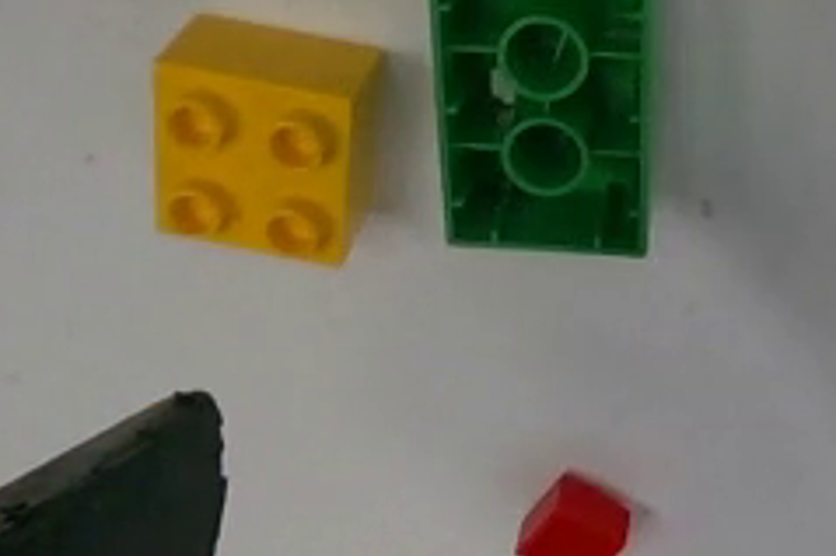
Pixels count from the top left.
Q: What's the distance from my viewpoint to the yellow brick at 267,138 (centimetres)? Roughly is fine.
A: 21cm
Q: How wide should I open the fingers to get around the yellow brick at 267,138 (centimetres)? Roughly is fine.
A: 3cm
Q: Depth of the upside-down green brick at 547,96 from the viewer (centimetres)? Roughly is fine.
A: 20cm
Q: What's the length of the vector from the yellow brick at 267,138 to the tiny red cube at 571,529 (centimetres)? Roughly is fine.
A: 10cm
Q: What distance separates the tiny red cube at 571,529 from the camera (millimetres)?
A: 263mm
